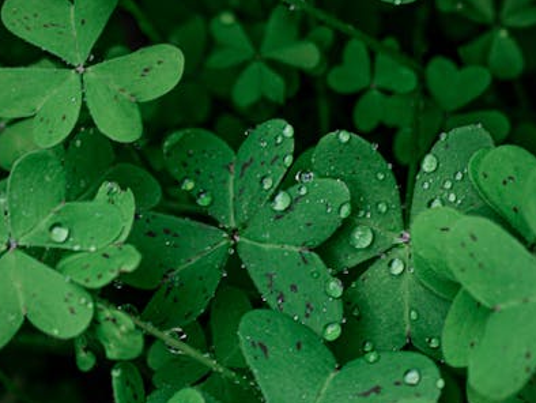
### Depth reading at the leaf stem at 295,3? Tell me briefly.
Estimated at 223 millimeters.

### Estimate the true distance between the leaf stem at 295,3 and the green leaf at 325,383. Tell me briefly.
64 millimeters

### Depth estimate for the green leaf at 325,383, please. Tell me briefly.
It's roughly 191 millimeters from the lens.

### How far does the point at 260,218 sit from the point at 512,373? Tell me briefly.
50 millimeters

### Estimate the camera's range to the point at 406,268. Tell me briefly.
It's roughly 203 millimeters from the lens.

### Depth of the point at 512,373 from the viewer? Tell me briefly.
Close to 177 millimeters.

### depth from camera for the point at 532,317
Tell me briefly.
It's about 179 millimeters away.

### i need the depth for the point at 260,218
Tell me briefly.
About 209 millimeters.

